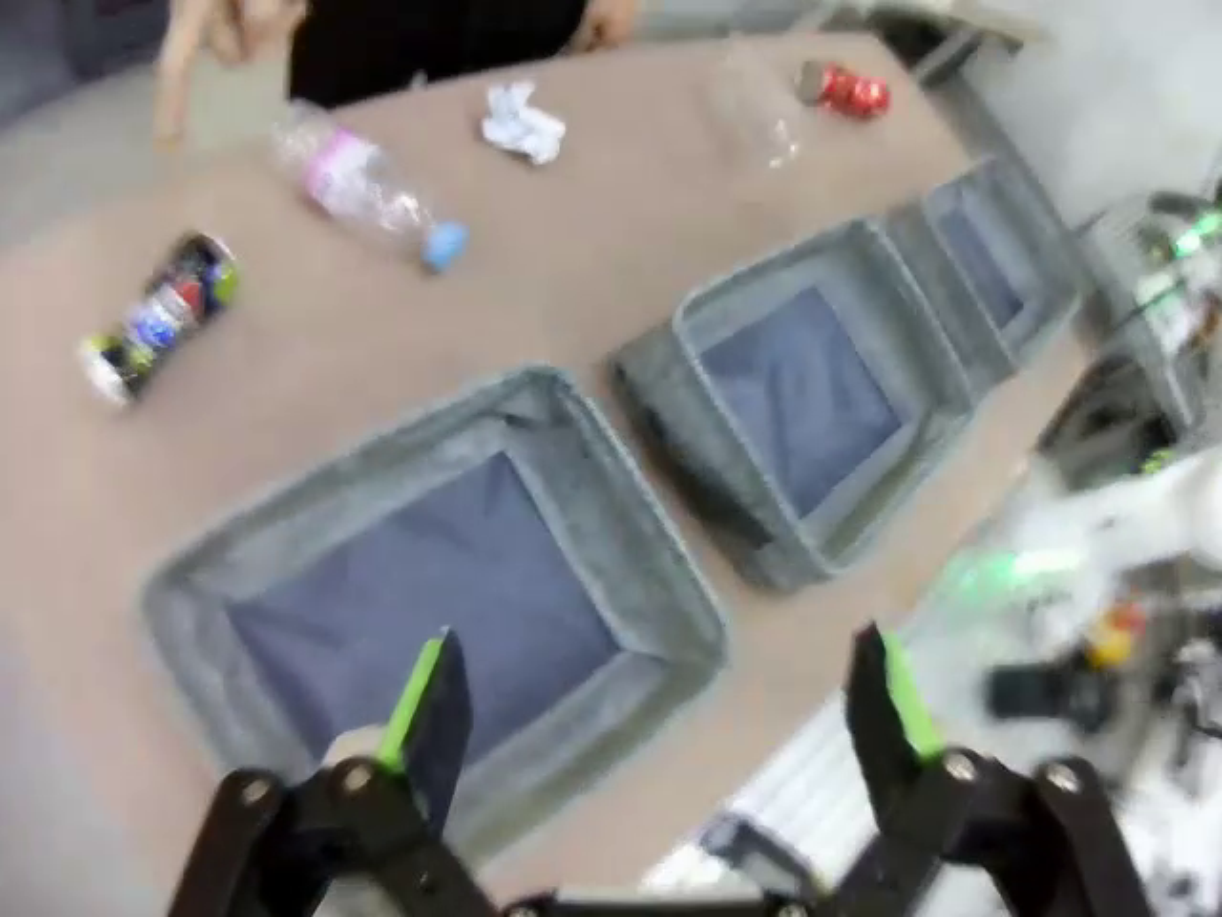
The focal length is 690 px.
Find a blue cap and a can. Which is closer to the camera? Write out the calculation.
Blue cap: at (443, 247), depth ≈ 44.3 cm
Can: at (193, 287), depth ≈ 35.2 cm
Compare the depths: 35.2 < 44.3
Closer: can
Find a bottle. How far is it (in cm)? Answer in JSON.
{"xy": [346, 172], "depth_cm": 41.1}
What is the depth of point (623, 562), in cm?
45.8
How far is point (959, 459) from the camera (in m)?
0.653
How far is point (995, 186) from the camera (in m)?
0.764
